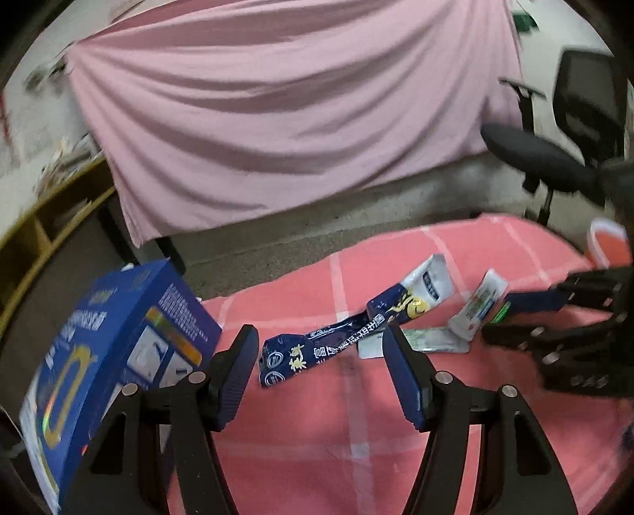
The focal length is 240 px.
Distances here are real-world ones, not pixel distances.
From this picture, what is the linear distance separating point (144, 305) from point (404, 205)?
1099mm

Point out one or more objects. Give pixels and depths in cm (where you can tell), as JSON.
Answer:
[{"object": "orange bin", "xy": [608, 248]}, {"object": "dark snack wrapper", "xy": [317, 351], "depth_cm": 13.3}]

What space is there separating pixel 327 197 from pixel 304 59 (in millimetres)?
526

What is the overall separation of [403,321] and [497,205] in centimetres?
131.9

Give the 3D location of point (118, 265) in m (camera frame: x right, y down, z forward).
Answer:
(-1.037, -0.011, 0.948)

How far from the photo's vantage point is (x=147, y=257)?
102.9 centimetres

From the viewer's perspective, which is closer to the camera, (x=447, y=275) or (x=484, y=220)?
(x=447, y=275)

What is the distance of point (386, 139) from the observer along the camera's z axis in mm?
776

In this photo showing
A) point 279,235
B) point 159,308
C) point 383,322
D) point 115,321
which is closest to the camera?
point 115,321

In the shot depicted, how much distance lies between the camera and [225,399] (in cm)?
6.8

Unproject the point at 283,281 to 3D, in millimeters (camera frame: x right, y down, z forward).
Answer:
(-31, 12, 213)

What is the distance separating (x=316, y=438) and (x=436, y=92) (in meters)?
1.02

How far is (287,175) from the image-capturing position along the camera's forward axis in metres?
0.83

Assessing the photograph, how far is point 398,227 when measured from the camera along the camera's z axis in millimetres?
1053

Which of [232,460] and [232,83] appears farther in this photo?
[232,83]

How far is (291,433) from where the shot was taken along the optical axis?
0.355 ft

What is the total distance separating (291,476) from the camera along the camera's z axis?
0.287 ft

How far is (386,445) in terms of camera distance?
0.315 feet
